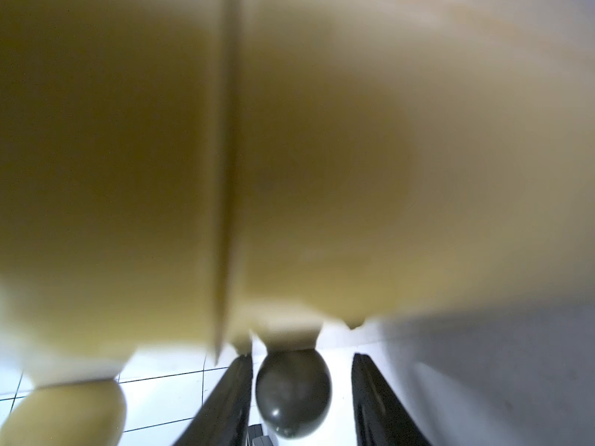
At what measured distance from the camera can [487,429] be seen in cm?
6.0

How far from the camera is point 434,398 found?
0.246 ft

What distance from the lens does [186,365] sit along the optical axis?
22.02 inches

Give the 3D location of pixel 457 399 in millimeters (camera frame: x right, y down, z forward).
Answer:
(44, 46, 68)

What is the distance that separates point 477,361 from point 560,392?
1.6 centimetres

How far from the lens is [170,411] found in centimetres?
52.2

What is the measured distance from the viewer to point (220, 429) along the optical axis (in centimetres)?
6.2

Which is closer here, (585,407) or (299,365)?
(585,407)

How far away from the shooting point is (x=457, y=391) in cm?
6.8

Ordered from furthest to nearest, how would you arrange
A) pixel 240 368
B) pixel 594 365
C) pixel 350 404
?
pixel 350 404 > pixel 240 368 > pixel 594 365

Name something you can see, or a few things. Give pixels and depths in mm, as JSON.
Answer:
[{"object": "glossy grey knob", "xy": [292, 394], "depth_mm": 83}]

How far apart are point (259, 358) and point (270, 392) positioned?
11 millimetres

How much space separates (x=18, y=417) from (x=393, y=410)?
9.7 centimetres

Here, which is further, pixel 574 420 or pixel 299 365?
pixel 299 365

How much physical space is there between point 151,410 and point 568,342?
67.6 centimetres

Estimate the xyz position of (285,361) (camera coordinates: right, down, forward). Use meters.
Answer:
(-0.004, 0.045, 0.088)

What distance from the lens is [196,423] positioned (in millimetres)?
63

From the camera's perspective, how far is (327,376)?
0.294 ft
